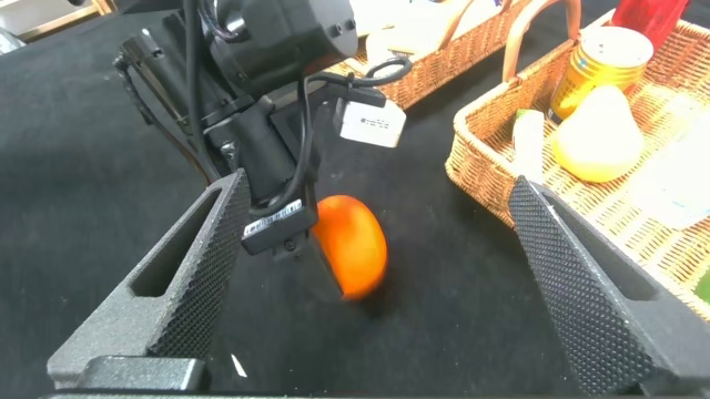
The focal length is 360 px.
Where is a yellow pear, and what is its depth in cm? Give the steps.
Location: (597, 145)
Edge pixels: (573, 112), (632, 166)
Size in the image = sqrt((632 - 573)^2 + (166 - 112)^2) = 80 px
True size: about 7.2 cm
Depth = focal length * true size / size in the image = 360 * 7.2 / 80 = 32.4 cm
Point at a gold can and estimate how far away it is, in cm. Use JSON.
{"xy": [612, 54], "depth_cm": 33.0}
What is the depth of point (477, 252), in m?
0.330
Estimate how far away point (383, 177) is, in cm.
38.9
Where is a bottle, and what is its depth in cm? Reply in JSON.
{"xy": [649, 17], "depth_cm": 34.8}
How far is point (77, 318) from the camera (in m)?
0.330
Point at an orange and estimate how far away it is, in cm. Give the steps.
Location: (348, 233)
Edge pixels: (332, 196), (373, 288)
Size in the image = sqrt((373 - 332)^2 + (288 - 196)^2) = 101 px
True size: about 8.0 cm
Depth = focal length * true size / size in the image = 360 * 8.0 / 101 = 28.5 cm
